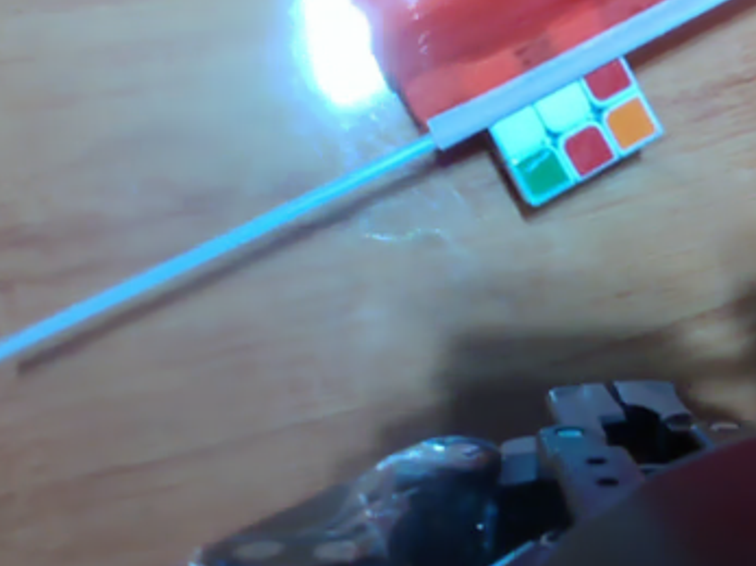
To reach the small multicoloured cube @ column 589, row 127, the thin white stick @ column 133, row 290 would have to move horizontally in the image, toward the right.
the on-screen vertical direction for getting the thin white stick @ column 133, row 290 to the small multicoloured cube @ column 589, row 127 is up
